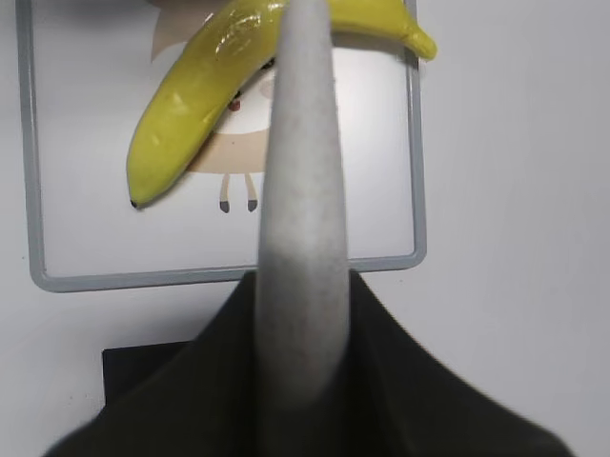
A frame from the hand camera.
Operator: Point x=368, y=157 nearer to the lens than the banana at x=192, y=114?
[1] Yes
[2] No
Robot: 2
Operator: How big is the depth gap between point x=437, y=203 and the handle at x=300, y=190?
[1] 9.2cm
[2] 19.2cm
Robot: 2
Operator: How far does the camera sit from point x=586, y=231?
[1] 13.5cm
[2] 28.9cm
[3] 61.8cm
[4] 132.3cm
Robot: 2
Operator: Give the depth of point x=172, y=370 relative to the camera.
[1] 4.6cm
[2] 7.7cm
[3] 1.7cm
[4] 2.8cm
Robot: 2
Operator: Point x=503, y=173 is how far from the camera?
[1] 28.4cm
[2] 17.4cm
Robot: 1
Operator: distance camera point x=68, y=32
[1] 42.8cm
[2] 25.8cm
[3] 70.9cm
[4] 117.6cm
Robot: 2
Operator: How far does point x=152, y=204 lie from the point of view of this shot?
[1] 26.3cm
[2] 232.4cm
[3] 54.3cm
[4] 112.4cm
Robot: 1
Operator: Length of the straight line joining the banana at x=192, y=114 and the handle at x=300, y=190?
[1] 16.2cm
[2] 4.5cm
[3] 8.6cm
[4] 30.8cm
Robot: 1
